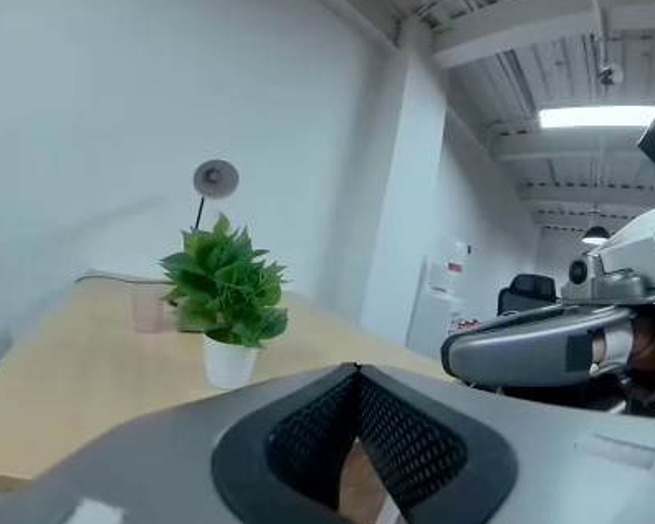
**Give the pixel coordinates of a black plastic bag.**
I don't see a black plastic bag.

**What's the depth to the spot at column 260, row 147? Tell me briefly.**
About 1.12 m.

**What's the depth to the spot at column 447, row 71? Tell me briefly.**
1.52 m or so.

